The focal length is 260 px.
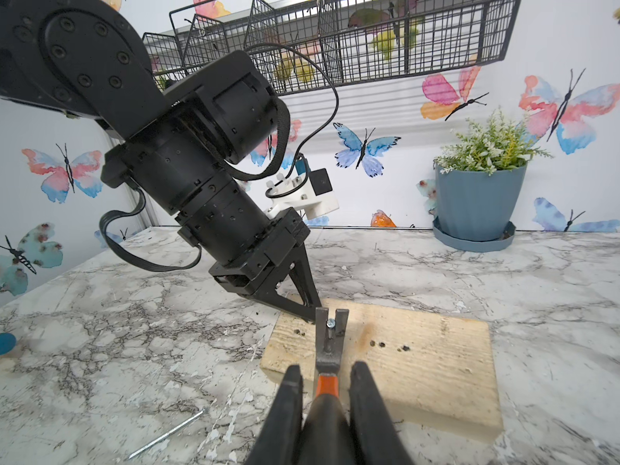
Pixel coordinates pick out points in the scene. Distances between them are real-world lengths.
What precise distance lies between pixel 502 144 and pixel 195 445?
0.507 m

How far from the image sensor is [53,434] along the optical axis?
0.263m

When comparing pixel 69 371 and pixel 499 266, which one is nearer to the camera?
pixel 69 371

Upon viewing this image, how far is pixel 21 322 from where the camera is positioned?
1.415 feet

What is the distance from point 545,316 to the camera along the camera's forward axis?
0.974ft

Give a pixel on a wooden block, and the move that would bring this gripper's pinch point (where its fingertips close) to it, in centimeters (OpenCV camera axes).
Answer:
(421,362), offset (7.7, 3.8, 9.2)

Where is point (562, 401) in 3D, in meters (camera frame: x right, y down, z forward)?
(0.219, 0.137, 0.218)

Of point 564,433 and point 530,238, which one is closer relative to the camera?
point 564,433

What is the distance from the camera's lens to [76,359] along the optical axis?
0.344m

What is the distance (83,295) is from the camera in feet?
1.568

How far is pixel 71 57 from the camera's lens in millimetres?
138

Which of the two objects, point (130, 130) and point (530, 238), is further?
point (530, 238)

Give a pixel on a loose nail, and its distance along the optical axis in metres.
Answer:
(171,432), 0.244 metres

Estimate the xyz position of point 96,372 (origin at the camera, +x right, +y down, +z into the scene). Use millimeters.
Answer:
(-254, 156, 321)

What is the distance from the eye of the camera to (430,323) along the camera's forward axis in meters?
0.207

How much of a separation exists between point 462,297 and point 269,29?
0.529 m

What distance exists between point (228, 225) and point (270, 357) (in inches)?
4.72

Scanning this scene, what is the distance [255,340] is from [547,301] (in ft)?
1.203

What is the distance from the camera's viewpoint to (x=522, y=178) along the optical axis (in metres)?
0.388
